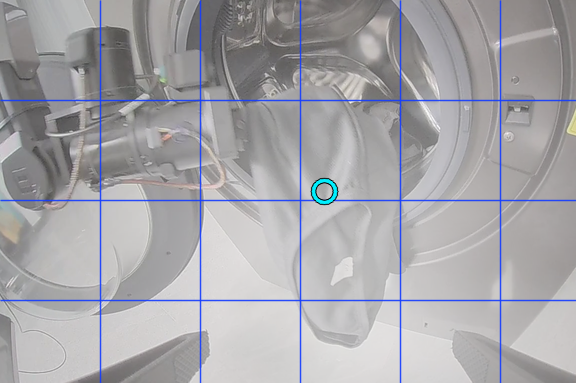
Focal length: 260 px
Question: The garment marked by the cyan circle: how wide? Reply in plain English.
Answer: I'd estimate 13.3 centimetres.

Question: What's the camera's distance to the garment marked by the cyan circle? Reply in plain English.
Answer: Somewhere near 22.3 centimetres.

